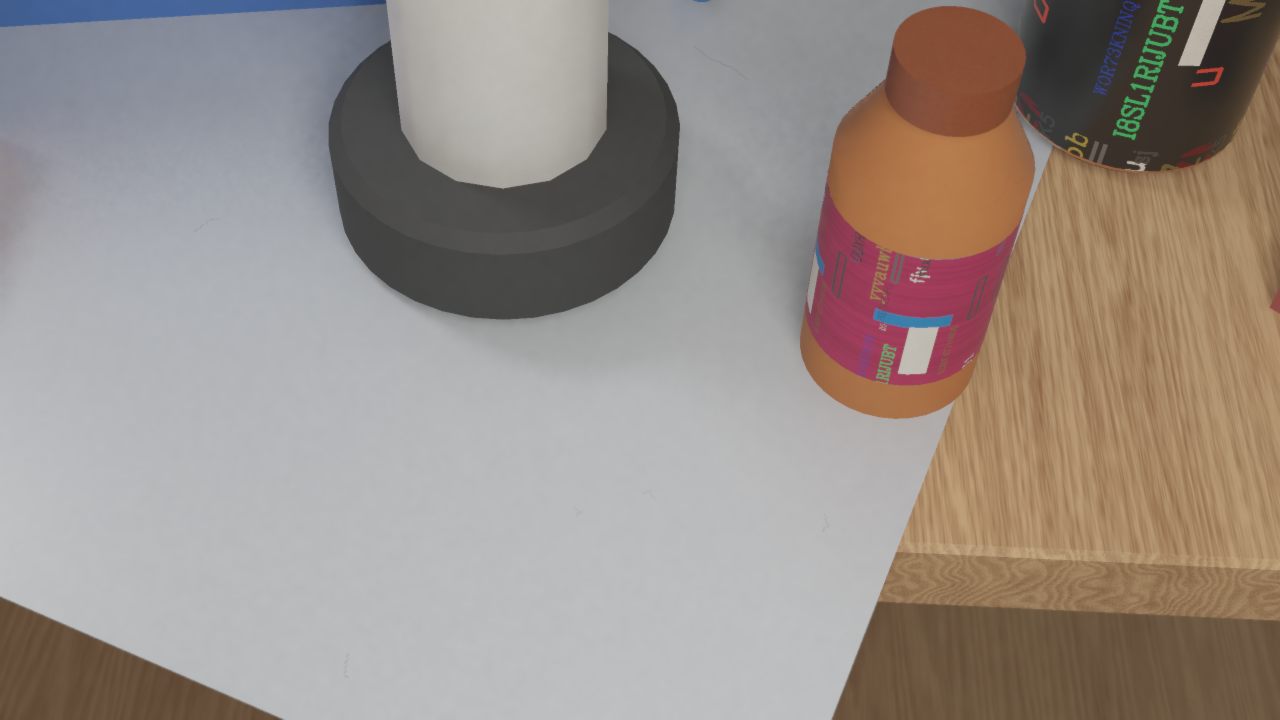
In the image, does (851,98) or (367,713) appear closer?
(367,713)

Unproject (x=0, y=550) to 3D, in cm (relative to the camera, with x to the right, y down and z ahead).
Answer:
(-16.0, 4.8, 40.3)

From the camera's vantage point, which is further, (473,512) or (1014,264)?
(1014,264)

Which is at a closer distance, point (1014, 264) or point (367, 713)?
point (367, 713)

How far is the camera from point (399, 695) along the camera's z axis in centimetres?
38.2

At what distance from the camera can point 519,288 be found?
0.44 metres

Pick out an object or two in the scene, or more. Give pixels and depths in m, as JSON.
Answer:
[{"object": "bottle", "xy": [919, 218], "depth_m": 0.377}]

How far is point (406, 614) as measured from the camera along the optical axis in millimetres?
396

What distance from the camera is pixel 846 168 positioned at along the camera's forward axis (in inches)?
15.18

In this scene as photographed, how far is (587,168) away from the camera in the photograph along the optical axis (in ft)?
1.45

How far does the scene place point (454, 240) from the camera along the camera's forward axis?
1.404 feet

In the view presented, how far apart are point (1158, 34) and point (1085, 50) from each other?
0.075 feet

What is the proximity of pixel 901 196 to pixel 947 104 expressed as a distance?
0.03 meters

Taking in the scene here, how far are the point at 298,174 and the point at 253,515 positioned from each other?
121 mm

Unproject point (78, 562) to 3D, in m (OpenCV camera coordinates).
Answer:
(-0.140, 0.050, 0.402)

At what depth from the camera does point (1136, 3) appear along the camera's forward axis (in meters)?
0.45

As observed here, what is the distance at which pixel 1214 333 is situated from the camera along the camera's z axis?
459 millimetres
